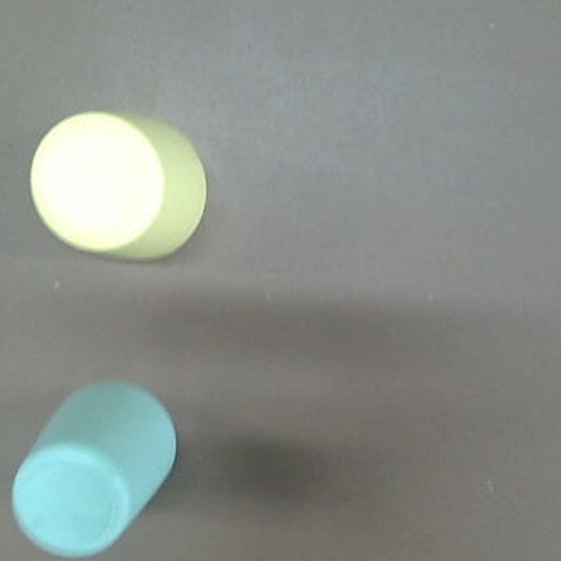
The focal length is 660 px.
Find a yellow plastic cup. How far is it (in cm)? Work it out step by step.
Pixel: (117, 179)
Opposite edges: (106, 254), (129, 116)
Span in the image = √((129 − 106)² + (254 − 116)²) = 140 px
True span ≈ 5.8 cm
Distance from the camera = focal length × true span ÷ span in the image = 660 × 5.8 ÷ 140 = 27.3 cm
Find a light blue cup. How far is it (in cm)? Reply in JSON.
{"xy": [102, 458], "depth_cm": 30.0}
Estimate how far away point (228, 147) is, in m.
0.345
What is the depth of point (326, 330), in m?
0.364
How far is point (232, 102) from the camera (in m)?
0.339
